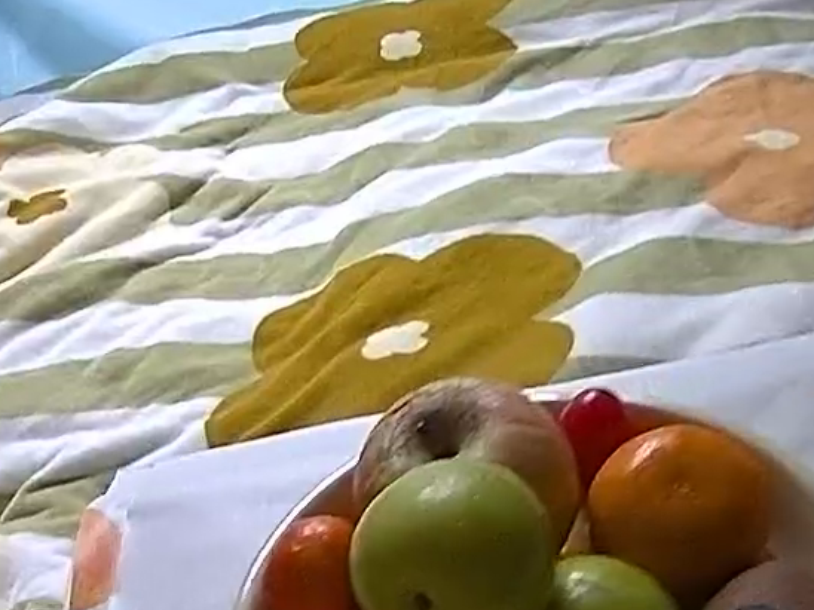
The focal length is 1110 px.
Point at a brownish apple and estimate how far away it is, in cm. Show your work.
Position in the image: (462, 411)
Edges: (369, 435), (577, 470)
Size in pixels = sqrt((577 - 369)^2 + (470 - 435)^2) = 211 px
Real size: about 6.6 cm
Distance = focal length * real size / size in pixels = 1110 * 6.6 / 211 = 34.7 cm
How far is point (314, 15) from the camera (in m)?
1.324
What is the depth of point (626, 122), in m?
1.018
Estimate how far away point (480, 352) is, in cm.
77.0
